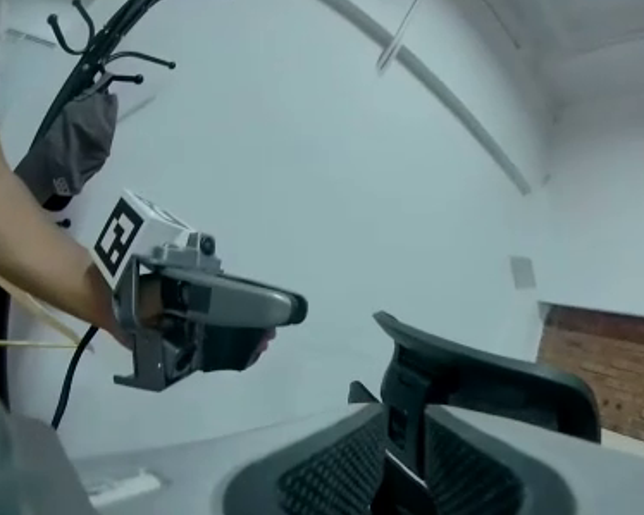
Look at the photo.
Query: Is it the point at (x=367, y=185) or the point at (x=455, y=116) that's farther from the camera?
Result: Probably the point at (x=455, y=116).
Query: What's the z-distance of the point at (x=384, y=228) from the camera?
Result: Roughly 1.050 m from the viewpoint.
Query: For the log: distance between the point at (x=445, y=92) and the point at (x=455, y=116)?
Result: Around 0.148 m, point to point.
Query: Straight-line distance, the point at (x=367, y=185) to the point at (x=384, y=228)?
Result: Somewhere around 0.189 m.
